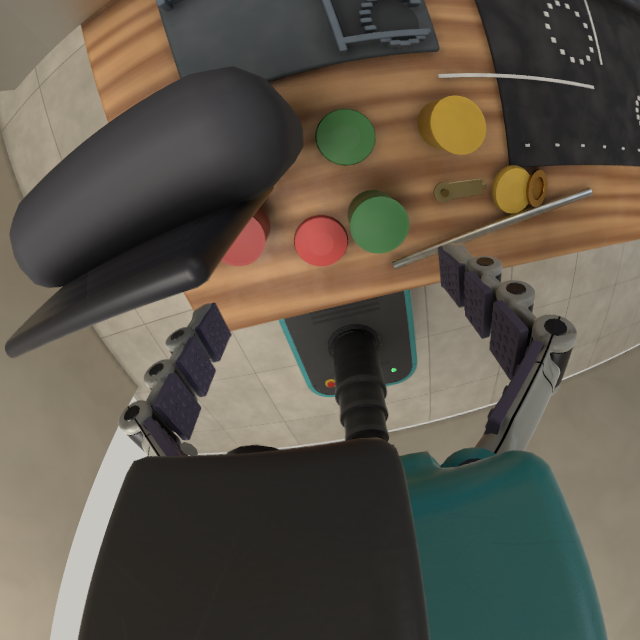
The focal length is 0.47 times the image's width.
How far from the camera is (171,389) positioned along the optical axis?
101mm

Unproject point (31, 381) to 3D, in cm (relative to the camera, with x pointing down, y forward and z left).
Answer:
(27.7, 87.1, 129.9)

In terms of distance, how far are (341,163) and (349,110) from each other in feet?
0.200

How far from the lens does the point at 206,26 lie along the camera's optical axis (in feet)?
0.614

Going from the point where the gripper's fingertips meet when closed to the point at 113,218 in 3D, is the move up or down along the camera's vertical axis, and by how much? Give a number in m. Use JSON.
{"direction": "up", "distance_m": 0.037}

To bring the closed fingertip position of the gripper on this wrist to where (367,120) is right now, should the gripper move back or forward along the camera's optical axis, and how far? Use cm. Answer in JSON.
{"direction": "forward", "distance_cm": 11.5}

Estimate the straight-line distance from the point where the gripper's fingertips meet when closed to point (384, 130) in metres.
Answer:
0.242

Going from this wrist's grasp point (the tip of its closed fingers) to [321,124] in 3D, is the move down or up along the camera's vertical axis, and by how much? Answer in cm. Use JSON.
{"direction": "up", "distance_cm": 19.2}

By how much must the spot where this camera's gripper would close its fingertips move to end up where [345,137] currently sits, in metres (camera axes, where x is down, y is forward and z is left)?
(-0.178, 0.124, -0.023)

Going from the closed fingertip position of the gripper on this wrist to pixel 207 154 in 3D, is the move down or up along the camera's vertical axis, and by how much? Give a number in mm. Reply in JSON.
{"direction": "up", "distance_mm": 55}

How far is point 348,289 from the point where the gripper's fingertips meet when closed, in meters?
0.249

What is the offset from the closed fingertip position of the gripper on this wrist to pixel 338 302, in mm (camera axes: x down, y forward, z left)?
(-10, 257, -22)

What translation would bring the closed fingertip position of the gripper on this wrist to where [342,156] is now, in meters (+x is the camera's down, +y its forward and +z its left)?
(-0.162, 0.138, -0.020)

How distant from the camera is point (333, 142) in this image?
27.6 centimetres

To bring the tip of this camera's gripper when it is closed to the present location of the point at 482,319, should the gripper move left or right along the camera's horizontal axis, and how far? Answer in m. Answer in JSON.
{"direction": "right", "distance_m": 0.058}

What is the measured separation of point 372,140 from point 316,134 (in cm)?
6.0

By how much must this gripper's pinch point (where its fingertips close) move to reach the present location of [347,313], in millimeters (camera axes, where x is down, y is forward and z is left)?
(-8, 871, -91)

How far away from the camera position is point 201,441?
1947mm

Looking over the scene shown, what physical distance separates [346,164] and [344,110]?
0.202ft

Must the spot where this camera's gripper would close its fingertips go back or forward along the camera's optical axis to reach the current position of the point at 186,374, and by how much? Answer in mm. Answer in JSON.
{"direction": "back", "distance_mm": 33}
